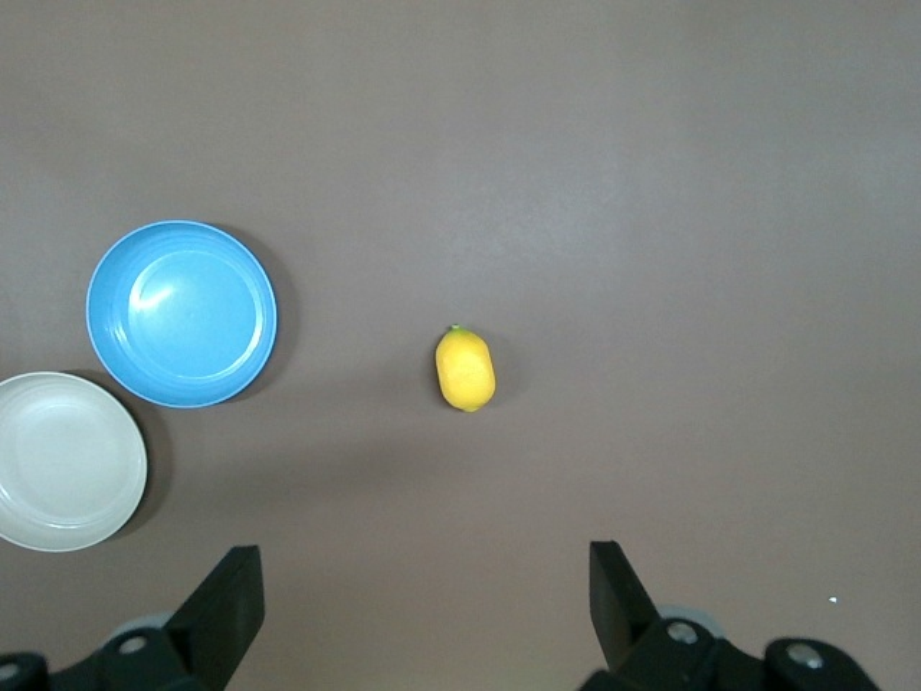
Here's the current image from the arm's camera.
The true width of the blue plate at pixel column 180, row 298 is 19.5 centimetres.
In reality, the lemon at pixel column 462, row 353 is 5.6 centimetres wide.
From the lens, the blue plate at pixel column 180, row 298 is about 59.8 centimetres away.
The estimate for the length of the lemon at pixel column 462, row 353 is 9.0 centimetres.
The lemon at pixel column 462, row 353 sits 56.4 centimetres from the camera.
